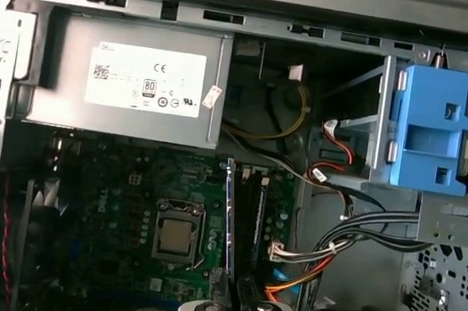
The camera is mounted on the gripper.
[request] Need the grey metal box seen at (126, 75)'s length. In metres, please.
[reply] It comes to about 0.117 m.
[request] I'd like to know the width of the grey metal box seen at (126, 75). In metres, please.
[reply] Around 0.079 m, I'd say.
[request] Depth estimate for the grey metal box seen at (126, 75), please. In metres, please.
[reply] 0.239 m.
